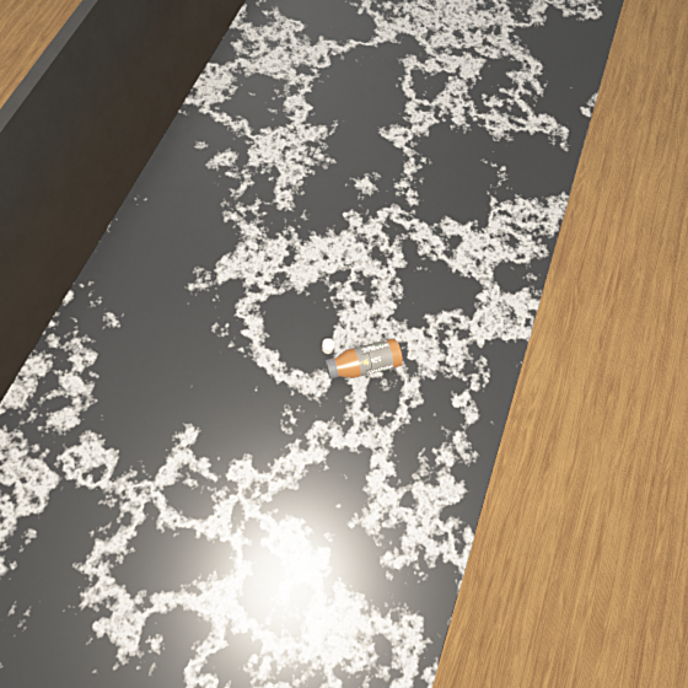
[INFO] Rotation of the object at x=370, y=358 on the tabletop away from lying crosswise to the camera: 15 deg
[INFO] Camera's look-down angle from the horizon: 73 deg
